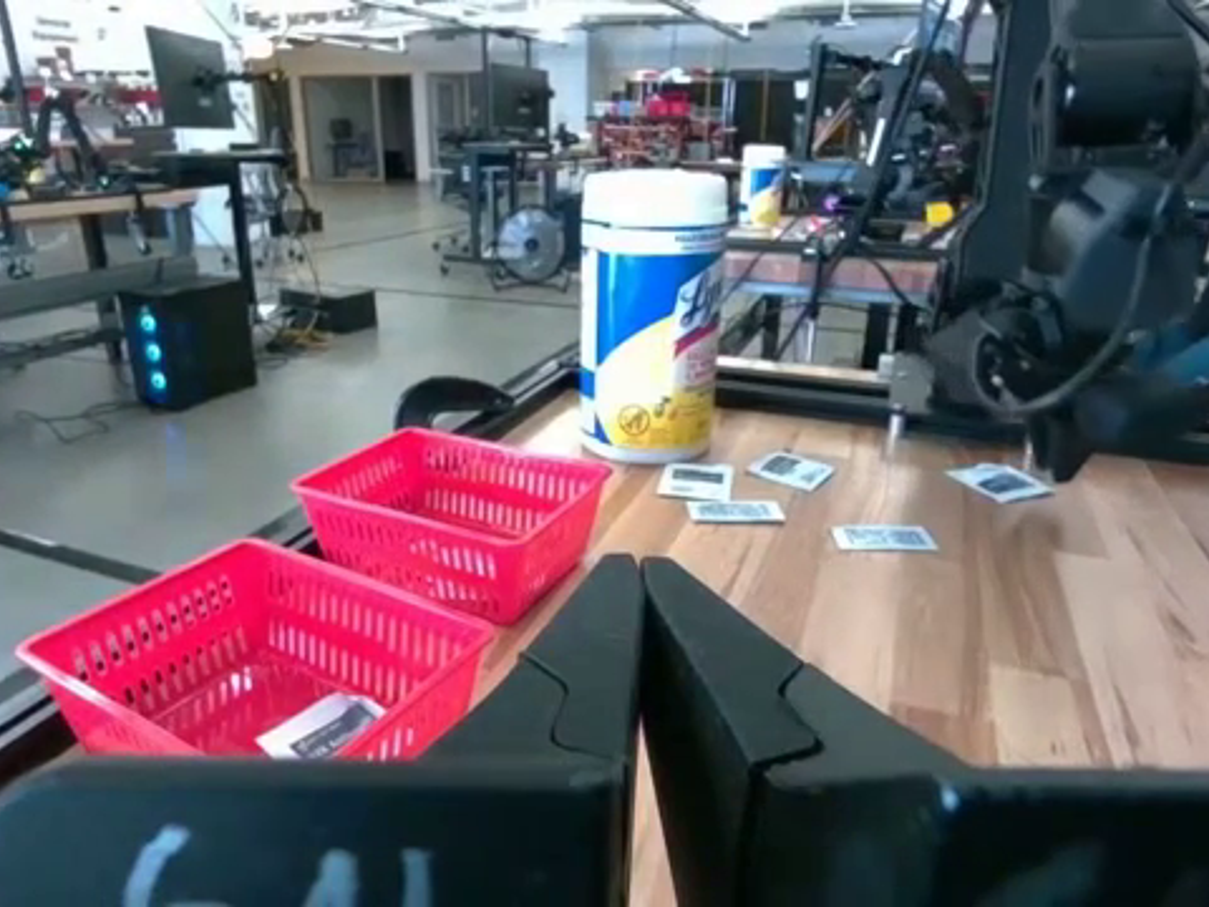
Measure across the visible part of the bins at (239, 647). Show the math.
True span ≈ 18.0 cm
Edges: (24, 643), (484, 653)
Apparent span = √((484 − 24)² + (653 − 643)²) = 460 px
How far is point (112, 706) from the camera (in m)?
0.281
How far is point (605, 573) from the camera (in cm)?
10.0
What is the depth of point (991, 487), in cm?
59.5
